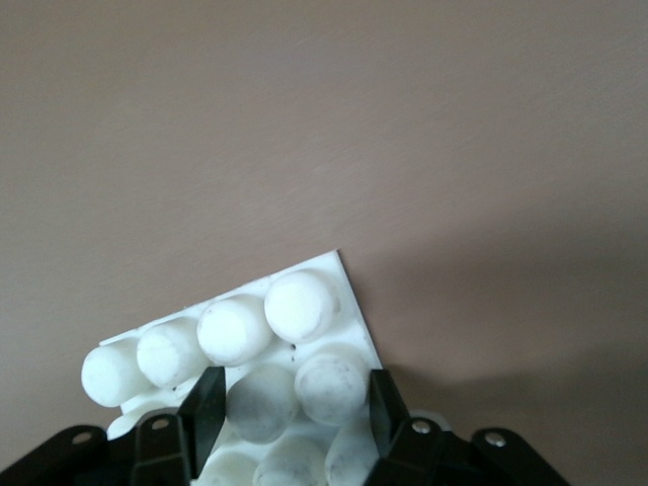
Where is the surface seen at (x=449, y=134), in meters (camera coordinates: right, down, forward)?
(0.047, -0.042, 0.149)

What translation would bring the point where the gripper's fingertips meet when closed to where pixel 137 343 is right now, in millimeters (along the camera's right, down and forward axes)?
(-73, -16, 9)

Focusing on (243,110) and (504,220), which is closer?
(504,220)

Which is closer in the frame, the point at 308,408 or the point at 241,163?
the point at 308,408

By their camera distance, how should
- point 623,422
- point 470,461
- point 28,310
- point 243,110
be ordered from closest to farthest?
point 470,461 → point 623,422 → point 243,110 → point 28,310

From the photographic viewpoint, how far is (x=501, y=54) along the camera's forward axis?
0.467 feet

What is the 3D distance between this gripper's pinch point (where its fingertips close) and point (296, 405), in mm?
10

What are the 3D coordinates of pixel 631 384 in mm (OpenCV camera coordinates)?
(106, 49, 135)

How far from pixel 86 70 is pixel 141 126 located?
0.046 metres

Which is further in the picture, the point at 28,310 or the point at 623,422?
the point at 28,310

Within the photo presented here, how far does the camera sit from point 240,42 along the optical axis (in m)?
0.172

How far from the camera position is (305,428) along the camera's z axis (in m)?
0.161

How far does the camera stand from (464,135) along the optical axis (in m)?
0.147

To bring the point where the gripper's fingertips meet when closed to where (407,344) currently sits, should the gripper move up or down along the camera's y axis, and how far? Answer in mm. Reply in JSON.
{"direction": "up", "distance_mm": 20}

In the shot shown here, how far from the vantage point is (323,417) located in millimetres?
144

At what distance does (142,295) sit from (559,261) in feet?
0.600

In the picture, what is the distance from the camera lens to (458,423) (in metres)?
0.152

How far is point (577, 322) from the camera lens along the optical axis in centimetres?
13.9

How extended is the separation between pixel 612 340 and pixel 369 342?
0.086 m

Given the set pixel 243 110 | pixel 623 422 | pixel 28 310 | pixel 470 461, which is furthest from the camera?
pixel 28 310

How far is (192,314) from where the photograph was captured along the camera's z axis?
0.176 metres

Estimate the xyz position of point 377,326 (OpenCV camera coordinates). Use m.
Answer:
(0.021, 0.033, 0.159)

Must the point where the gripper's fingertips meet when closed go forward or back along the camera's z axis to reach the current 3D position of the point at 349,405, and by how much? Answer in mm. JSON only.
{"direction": "back", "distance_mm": 22}

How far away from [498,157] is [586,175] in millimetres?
30

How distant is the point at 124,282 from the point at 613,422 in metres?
0.215

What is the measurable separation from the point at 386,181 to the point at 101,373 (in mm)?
140

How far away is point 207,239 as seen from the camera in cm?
18.0
